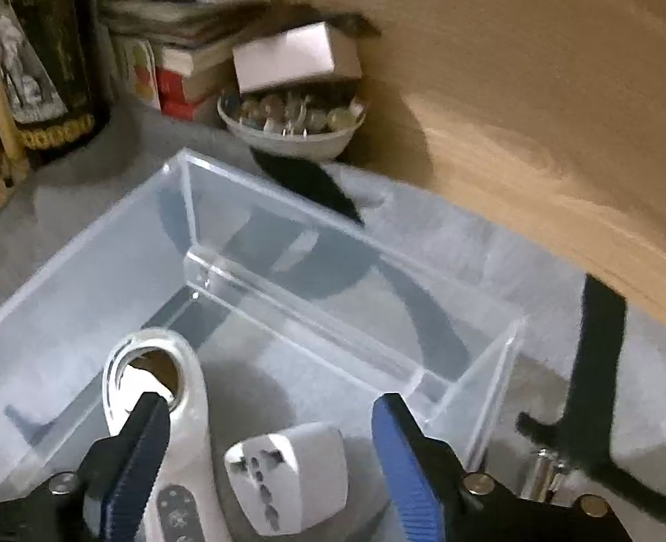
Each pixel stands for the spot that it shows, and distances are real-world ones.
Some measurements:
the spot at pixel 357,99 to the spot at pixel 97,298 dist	22.2 centimeters
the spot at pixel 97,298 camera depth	15.8 centimeters
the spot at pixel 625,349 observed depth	23.7 centimeters
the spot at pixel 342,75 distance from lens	26.9 centimeters
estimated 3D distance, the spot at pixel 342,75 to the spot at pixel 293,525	26.7 centimeters
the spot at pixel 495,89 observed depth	27.5 centimeters
